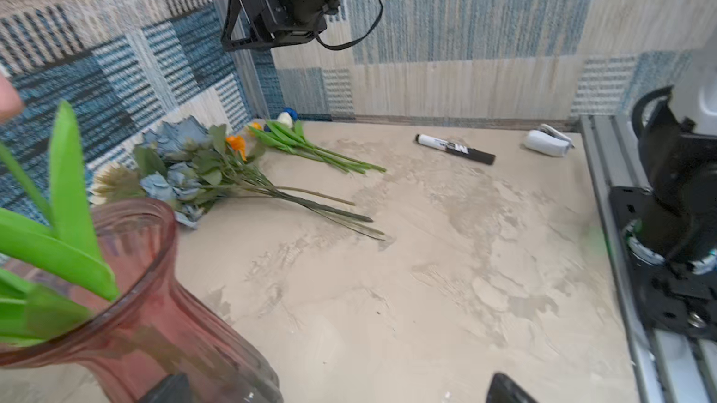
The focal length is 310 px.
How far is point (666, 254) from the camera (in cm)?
30.8
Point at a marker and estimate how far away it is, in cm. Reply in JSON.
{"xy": [458, 150], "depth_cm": 53.0}
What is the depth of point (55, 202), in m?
0.167
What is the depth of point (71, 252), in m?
0.171
